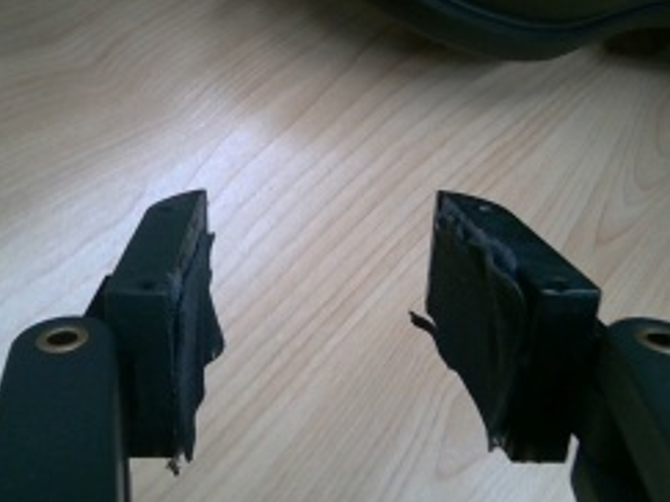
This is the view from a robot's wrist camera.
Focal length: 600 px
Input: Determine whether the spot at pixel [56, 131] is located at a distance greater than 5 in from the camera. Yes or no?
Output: yes
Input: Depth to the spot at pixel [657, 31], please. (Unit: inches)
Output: approximately 11.8 in
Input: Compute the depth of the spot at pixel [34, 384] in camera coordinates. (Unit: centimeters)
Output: approximately 6.2 cm
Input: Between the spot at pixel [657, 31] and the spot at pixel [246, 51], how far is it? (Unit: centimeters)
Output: approximately 20.2 cm
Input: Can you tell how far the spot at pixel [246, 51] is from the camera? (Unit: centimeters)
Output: approximately 22.7 cm
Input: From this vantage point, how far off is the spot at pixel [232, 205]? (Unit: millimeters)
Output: approximately 200 mm
